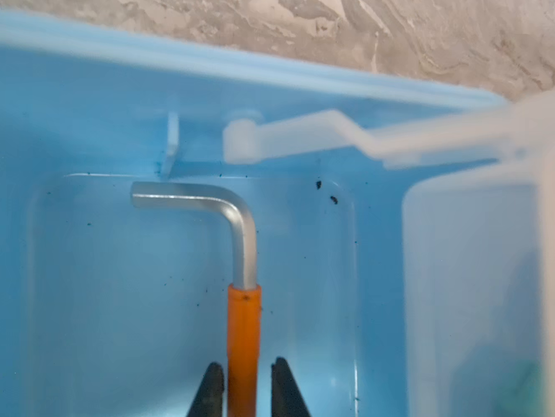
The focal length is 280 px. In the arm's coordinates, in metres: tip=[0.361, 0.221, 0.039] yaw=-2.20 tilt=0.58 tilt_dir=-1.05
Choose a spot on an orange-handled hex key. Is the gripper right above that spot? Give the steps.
Orange-handled hex key: pixel (243, 318)
Spot straight below the gripper: (237, 378)
Gap right in the picture ≈ 0.000 m
Gap up in the picture ≈ 0.021 m
Picture right, in the arm's axes = (cos(yaw), sin(yaw)) = (cos(-2.20), sin(-2.20)) = (-0.589, -0.808)
Picture up, in the arm's axes = (-sin(yaw), cos(yaw)) = (0.808, -0.589)
Move = gap right × picture right + gap up × picture up = 0.000 × (-0.589, -0.808) + 0.021 × (0.808, -0.589) = (0.017, -0.012) m
Target = tip + move = (0.361, 0.221) + (0.017, -0.012) = (0.378, 0.209) m
Length of the move = √(0.017² + (-0.012)²) = 0.021 m
Lined up (within 0.02 m)? 0.021 ≥ 0.02, so no
